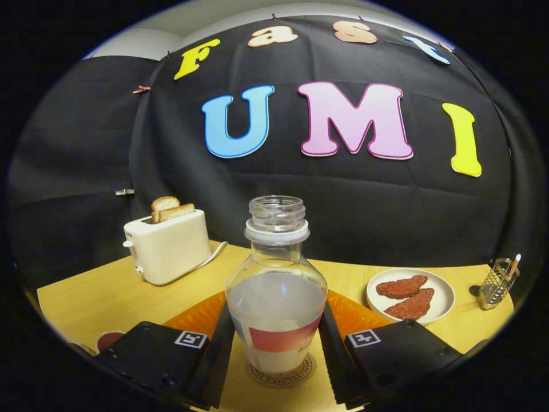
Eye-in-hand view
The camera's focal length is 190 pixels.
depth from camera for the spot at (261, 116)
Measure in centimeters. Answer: Approximately 56.2 centimeters
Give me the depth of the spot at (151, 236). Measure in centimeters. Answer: Approximately 32.6 centimeters
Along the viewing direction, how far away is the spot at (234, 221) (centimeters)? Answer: Approximately 66.0 centimeters
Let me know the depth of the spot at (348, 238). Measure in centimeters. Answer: Approximately 52.5 centimeters
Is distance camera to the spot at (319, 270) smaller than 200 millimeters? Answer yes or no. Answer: No
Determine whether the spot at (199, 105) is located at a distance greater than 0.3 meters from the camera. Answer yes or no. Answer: Yes
